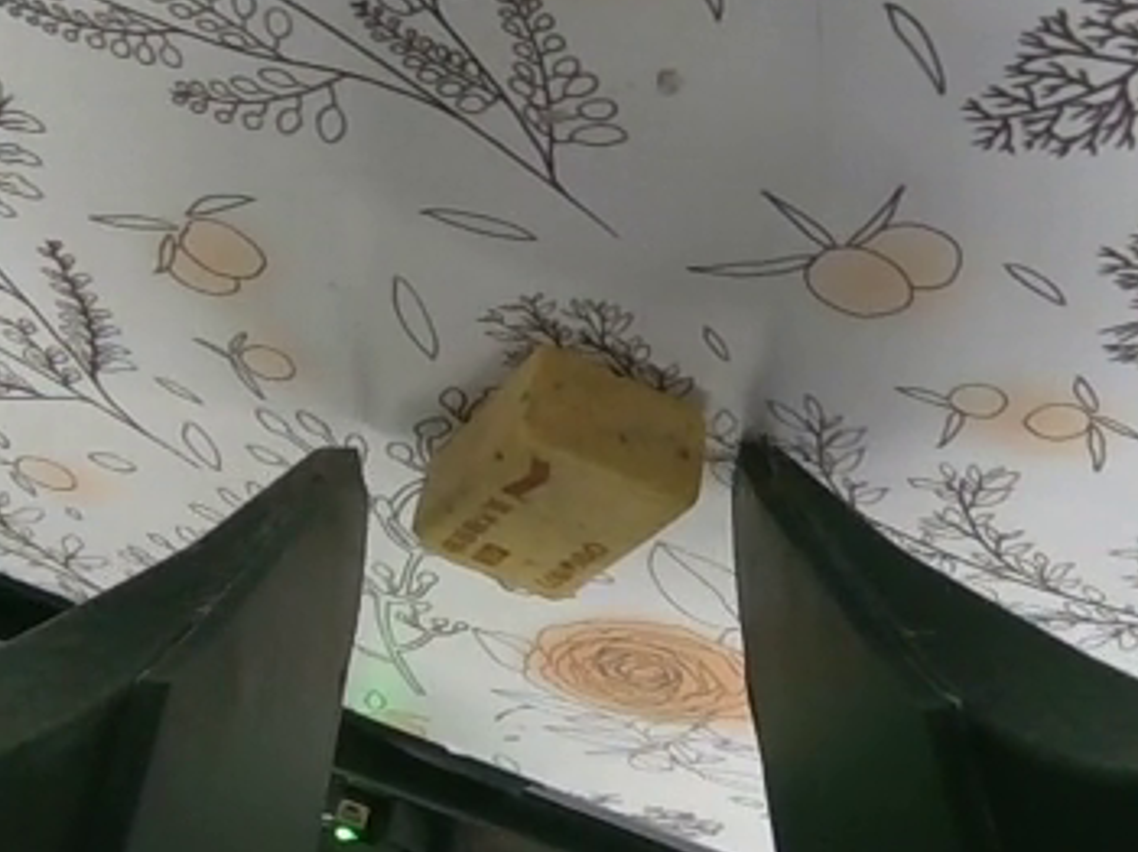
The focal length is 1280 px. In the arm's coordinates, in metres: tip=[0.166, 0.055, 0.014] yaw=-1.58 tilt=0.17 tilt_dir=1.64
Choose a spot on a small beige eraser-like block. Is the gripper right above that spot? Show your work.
Small beige eraser-like block: at (573, 463)
Spot straight below the gripper: (545, 471)
Error right in the image ≈ 0.005 m
Error up in the image ≈ 0.014 m
Image right, in the arm's axes = (cos(yaw), sin(yaw)) = (cos(-1.58), sin(-1.58)) = (-0.009, -1.000)
Image up, in the arm's axes = (-sin(yaw), cos(yaw)) = (1.000, -0.009)
Move = error right × image right + error up × image up = 0.005 × (-0.009, -1.000) + 0.014 × (1.000, -0.009) = (0.014, -0.005) m
New position = tip + move = (0.166, 0.055) + (0.014, -0.005) = (0.180, 0.050) m
Distance to move = √(0.014² + (-0.005)²) = 0.015 m
Lined up (within 0.02 m)? 0.015 < 0.02, so yes
